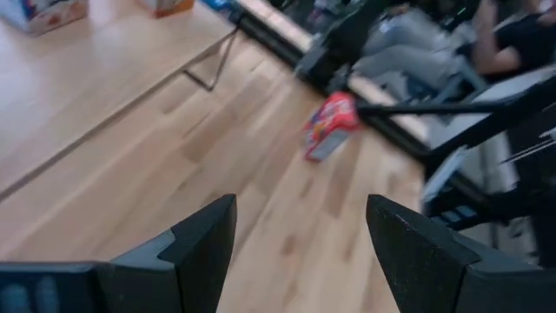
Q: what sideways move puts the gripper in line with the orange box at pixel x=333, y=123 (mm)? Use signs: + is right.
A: 82
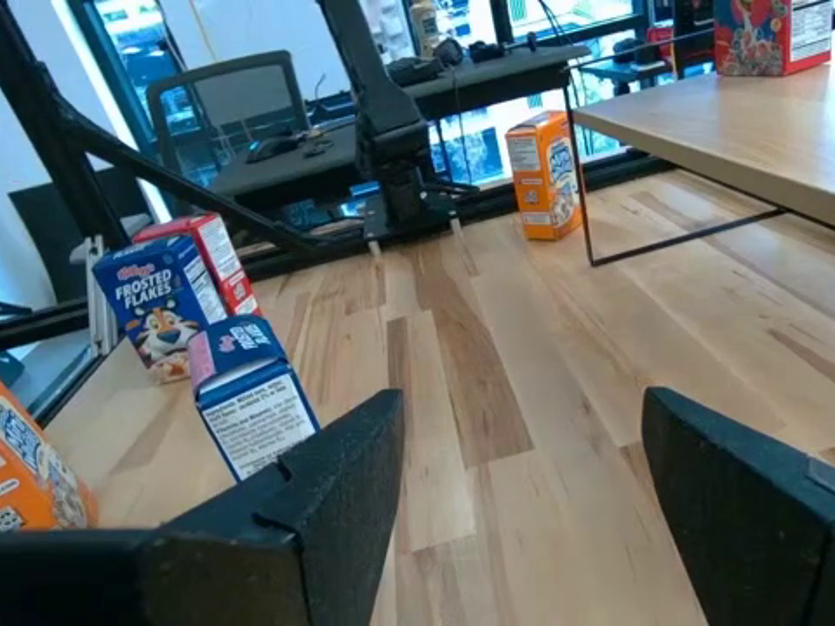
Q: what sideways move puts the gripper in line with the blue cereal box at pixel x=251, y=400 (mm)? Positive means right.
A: -104
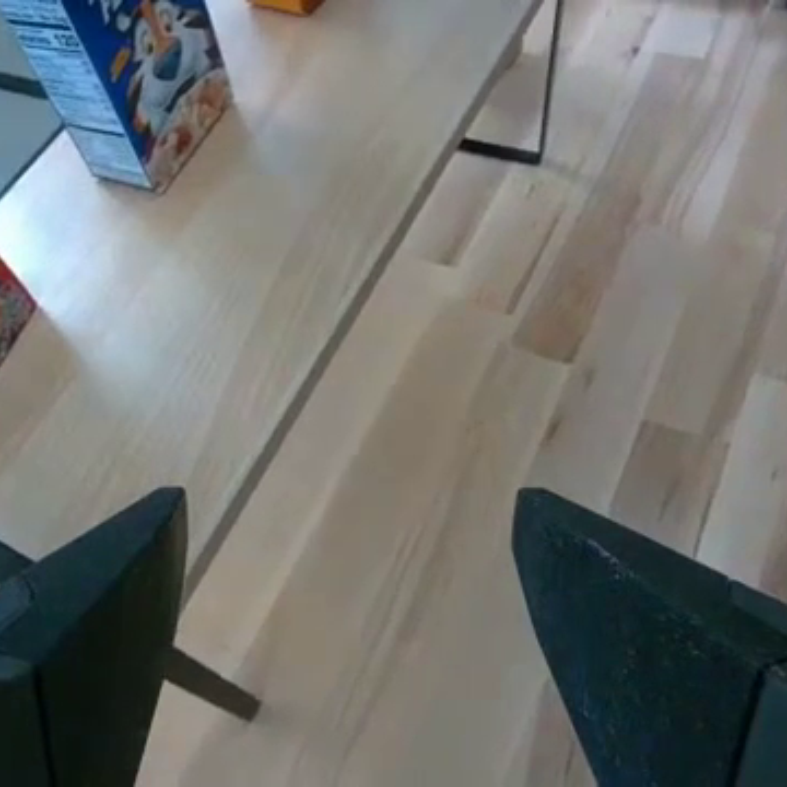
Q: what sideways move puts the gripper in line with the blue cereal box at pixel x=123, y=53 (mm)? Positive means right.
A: -79
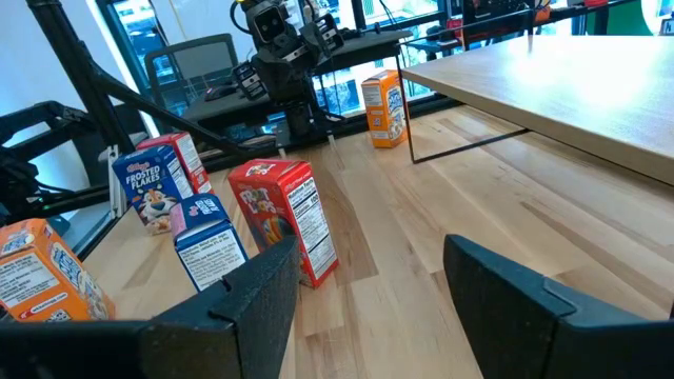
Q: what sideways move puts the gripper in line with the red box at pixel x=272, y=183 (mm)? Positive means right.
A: -71
